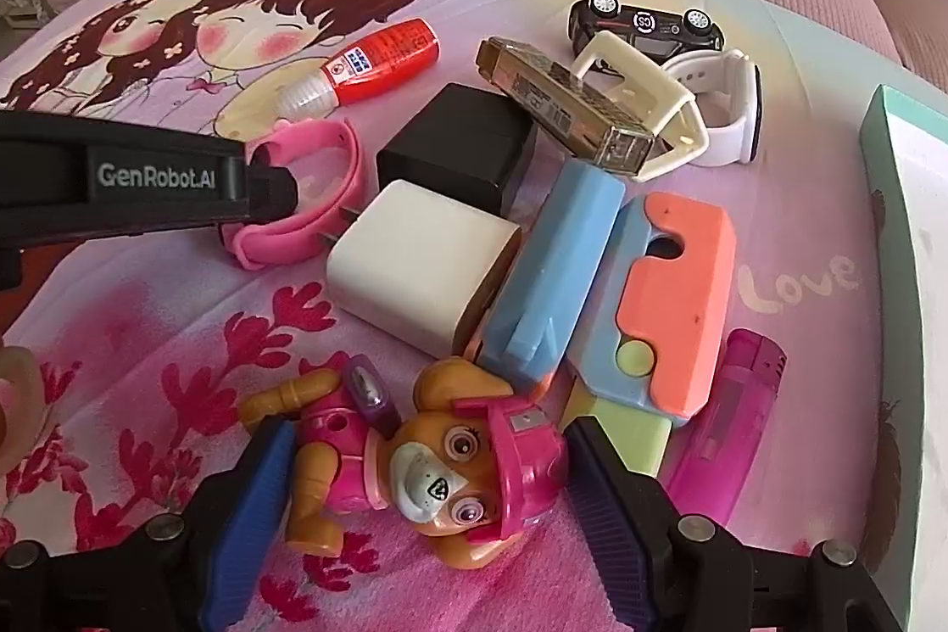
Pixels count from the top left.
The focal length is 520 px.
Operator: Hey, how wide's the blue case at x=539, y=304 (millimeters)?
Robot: 19 mm
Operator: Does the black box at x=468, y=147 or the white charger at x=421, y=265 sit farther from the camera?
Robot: The black box
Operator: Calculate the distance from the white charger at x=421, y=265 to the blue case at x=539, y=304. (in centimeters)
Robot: 3.5 cm
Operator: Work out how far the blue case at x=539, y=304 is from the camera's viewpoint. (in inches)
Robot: 4.7 in
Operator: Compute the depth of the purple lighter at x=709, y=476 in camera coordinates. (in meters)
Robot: 0.113 m
